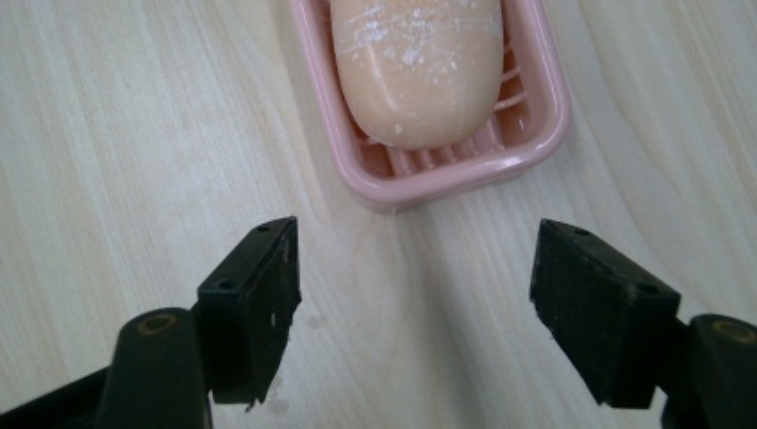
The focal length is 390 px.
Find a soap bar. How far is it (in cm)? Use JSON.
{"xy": [418, 49], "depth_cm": 12.3}
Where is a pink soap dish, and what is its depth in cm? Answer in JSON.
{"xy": [513, 145], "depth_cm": 13.4}
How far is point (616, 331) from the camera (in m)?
0.068
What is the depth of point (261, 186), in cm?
16.7
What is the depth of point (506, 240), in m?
0.163
